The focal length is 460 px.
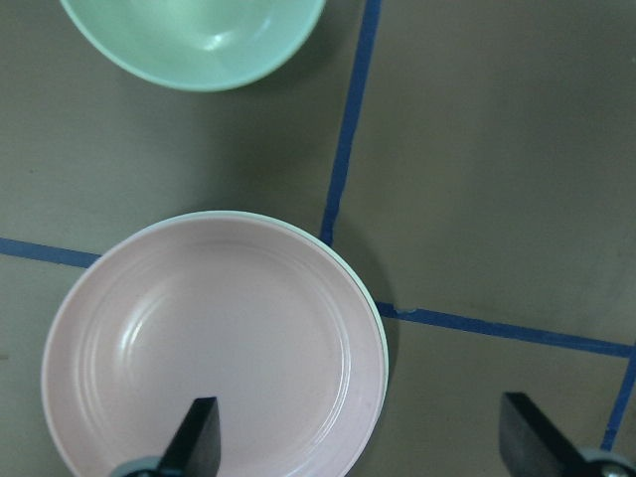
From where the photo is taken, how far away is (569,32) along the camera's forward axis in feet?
0.98

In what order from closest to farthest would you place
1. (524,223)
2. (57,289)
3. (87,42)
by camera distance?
(87,42) → (57,289) → (524,223)

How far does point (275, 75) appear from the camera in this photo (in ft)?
0.94

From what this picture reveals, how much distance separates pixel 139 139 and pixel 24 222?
0.09 metres

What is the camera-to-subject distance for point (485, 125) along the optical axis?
0.994 ft

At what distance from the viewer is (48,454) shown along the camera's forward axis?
12.30 inches

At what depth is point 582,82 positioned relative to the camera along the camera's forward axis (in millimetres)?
304

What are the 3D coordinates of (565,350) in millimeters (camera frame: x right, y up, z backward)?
(179, -80, -337)

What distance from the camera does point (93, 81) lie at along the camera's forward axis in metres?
0.28

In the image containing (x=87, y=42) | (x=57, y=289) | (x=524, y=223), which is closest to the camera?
(x=87, y=42)

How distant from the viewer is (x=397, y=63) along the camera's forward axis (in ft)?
0.95

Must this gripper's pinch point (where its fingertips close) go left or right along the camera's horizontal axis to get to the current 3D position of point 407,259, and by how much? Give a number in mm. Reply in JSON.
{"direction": "right", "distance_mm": 47}

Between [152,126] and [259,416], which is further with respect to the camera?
[259,416]

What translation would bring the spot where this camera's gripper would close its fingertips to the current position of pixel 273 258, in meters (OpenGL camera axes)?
(-0.042, 0.046, -0.130)

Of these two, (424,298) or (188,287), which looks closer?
(188,287)

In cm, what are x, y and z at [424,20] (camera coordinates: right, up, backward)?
(6.5, 13.8, -28.8)

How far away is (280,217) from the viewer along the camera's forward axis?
30.0 centimetres

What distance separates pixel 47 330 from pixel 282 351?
6.03 inches

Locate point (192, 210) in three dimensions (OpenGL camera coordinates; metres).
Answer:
(-0.082, 0.019, -0.294)

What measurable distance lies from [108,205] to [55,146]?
4.6 centimetres

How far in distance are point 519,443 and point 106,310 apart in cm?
24.2

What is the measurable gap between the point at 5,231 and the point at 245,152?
0.16 meters

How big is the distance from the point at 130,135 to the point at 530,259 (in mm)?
277

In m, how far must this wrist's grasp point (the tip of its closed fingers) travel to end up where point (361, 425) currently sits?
0.16

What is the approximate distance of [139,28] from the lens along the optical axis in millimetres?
256

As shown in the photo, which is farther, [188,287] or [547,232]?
[547,232]

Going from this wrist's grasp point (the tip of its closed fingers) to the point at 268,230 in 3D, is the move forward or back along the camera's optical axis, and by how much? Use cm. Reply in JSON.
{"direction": "forward", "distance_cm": 11.3}
